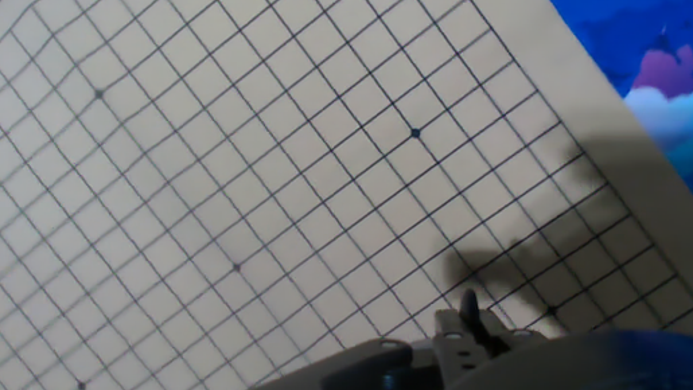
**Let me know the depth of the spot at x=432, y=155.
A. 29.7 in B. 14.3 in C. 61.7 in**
B. 14.3 in

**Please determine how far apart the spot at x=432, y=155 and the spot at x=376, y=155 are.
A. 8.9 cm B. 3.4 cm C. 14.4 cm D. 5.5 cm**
B. 3.4 cm

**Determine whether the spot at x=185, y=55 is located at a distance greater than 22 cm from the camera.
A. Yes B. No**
A. Yes

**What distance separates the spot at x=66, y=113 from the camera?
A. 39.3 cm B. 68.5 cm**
A. 39.3 cm

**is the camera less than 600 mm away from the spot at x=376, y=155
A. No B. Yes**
B. Yes

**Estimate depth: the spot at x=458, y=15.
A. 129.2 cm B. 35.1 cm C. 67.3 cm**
B. 35.1 cm

